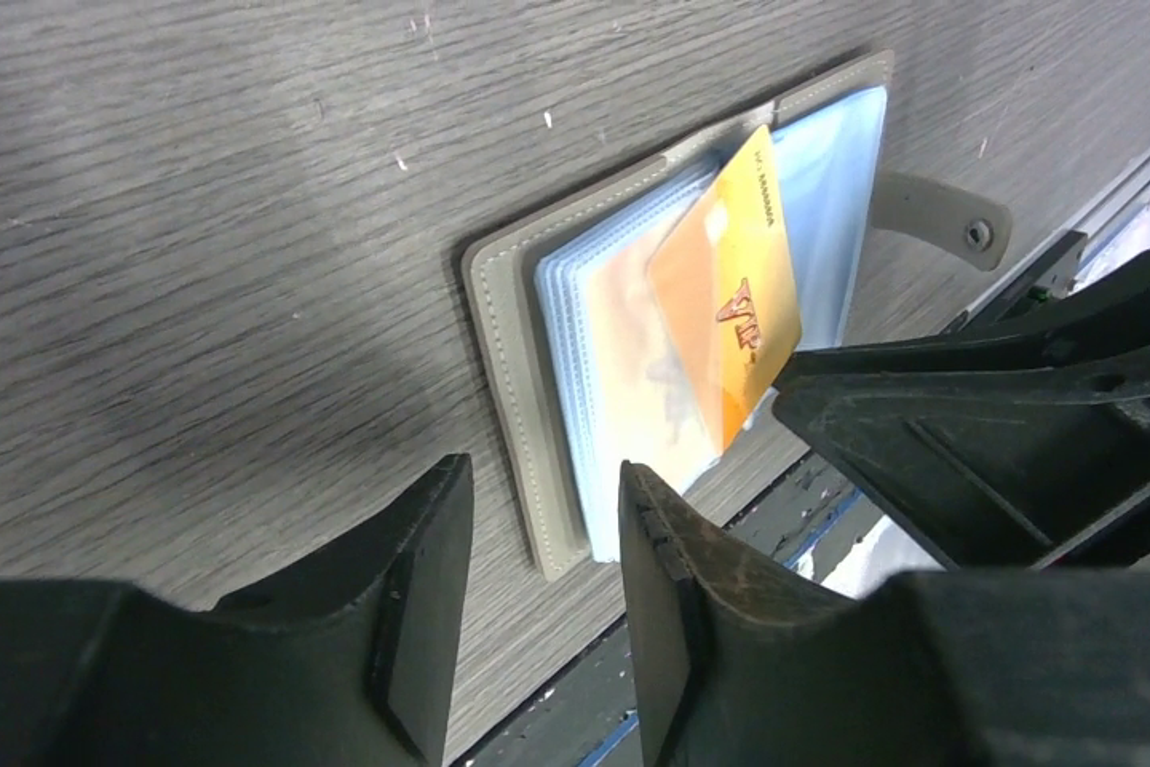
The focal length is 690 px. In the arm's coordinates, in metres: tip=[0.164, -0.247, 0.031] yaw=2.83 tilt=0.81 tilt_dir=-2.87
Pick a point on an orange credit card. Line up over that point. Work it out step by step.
Orange credit card: at (721, 270)
Spot straight below the gripper: (481, 433)
Gap right in the image ≈ 0.065 m
Gap up in the image ≈ 0.030 m
Image right, in the arm's axes = (cos(yaw), sin(yaw)) = (cos(2.83), sin(2.83)) = (-0.952, 0.307)
Image up, in the arm's axes = (-sin(yaw), cos(yaw)) = (-0.307, -0.952)
Move = gap right * image right + gap up * image up = 0.065 * (-0.952, 0.307) + 0.030 * (-0.307, -0.952) = (-0.071, -0.009) m
Target = tip + move = (0.164, -0.247) + (-0.071, -0.009) = (0.093, -0.256) m
Length of the move = sqrt((-0.071)^2 + (-0.009)^2) = 0.072 m
Lined up already (within 0.02 m)? 0.072 >= 0.02, so no
